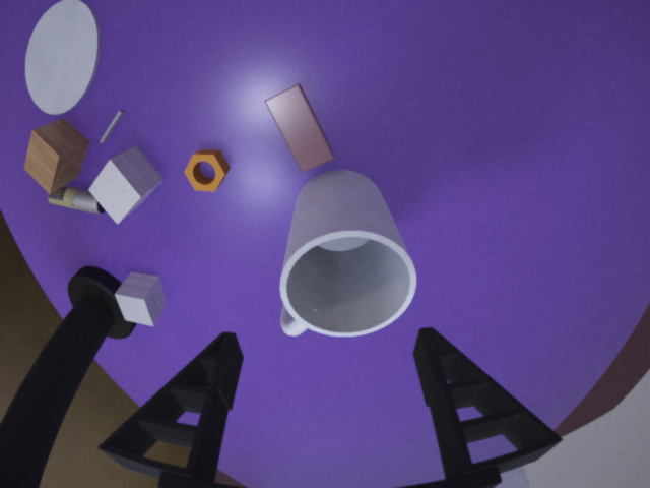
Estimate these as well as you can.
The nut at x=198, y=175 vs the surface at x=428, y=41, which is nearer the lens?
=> the surface at x=428, y=41
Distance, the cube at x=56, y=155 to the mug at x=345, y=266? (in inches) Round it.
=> ~9 in
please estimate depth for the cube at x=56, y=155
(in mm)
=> ~142 mm
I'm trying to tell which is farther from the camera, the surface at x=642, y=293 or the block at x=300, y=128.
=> the surface at x=642, y=293
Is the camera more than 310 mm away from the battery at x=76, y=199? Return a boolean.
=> false
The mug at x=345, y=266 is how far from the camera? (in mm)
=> ~206 mm
